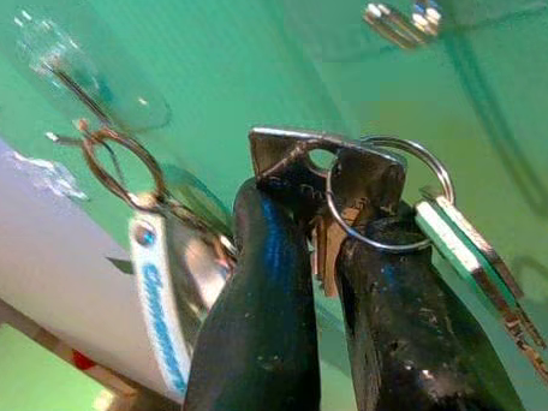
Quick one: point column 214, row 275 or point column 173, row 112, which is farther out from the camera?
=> point column 214, row 275
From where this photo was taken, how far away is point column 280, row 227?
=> 8.4 cm
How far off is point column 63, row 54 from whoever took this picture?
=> 13.7 cm
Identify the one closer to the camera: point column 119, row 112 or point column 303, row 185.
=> point column 303, row 185
